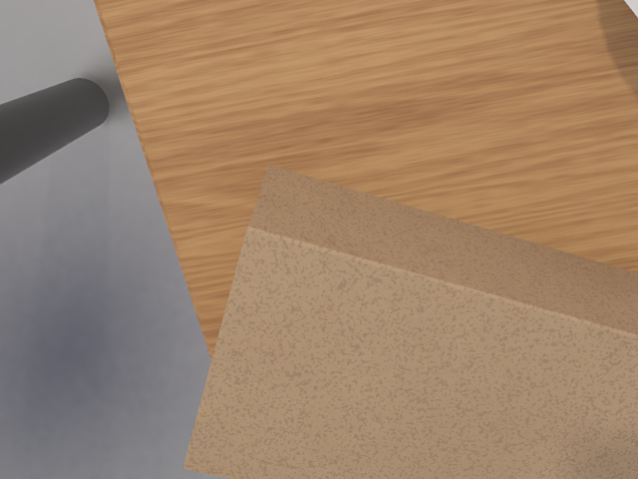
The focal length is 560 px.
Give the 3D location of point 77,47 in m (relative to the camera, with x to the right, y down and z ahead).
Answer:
(-0.418, -0.333, 0.980)

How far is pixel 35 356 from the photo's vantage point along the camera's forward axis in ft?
4.100

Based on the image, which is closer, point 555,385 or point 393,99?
point 555,385

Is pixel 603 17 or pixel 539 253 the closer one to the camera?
pixel 603 17

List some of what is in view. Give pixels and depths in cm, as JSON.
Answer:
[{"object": "box", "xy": [453, 354], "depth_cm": 14.9}]

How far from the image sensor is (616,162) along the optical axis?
18.0 cm

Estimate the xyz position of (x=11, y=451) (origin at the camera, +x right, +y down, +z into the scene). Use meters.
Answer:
(-0.739, 0.510, 1.365)

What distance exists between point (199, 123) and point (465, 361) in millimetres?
108

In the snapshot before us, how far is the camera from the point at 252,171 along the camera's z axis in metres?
0.184

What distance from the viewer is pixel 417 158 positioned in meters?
0.181

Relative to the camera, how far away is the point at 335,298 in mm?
142

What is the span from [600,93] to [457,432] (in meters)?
0.113

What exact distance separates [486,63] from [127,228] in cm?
104.3

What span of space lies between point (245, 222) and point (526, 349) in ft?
0.323

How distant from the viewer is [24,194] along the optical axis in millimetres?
1093

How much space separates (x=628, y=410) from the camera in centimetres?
15.5

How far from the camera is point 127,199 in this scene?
1093 millimetres
